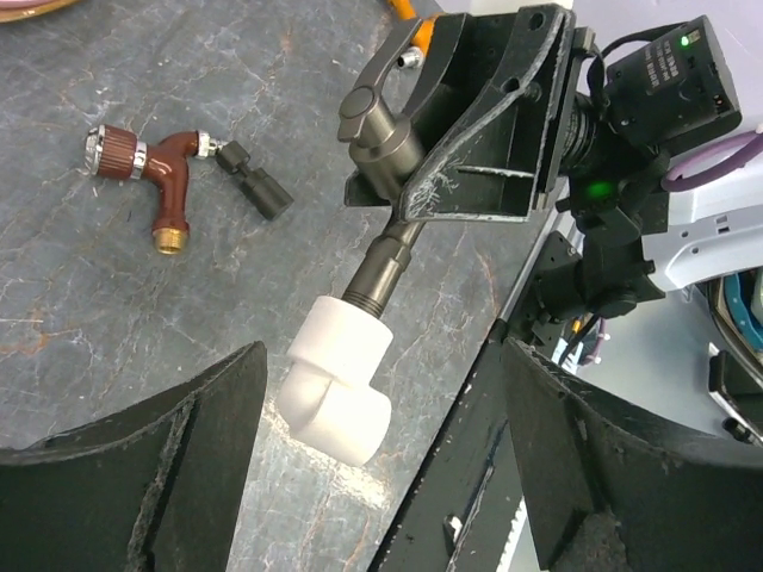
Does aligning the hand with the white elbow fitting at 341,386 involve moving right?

no

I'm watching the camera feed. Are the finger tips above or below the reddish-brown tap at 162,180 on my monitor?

below

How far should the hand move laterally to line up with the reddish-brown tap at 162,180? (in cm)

17.1 to the left

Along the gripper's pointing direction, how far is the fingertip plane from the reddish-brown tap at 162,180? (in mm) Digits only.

210

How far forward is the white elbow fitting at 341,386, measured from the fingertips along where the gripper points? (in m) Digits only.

0.008

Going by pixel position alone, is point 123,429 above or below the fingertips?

below

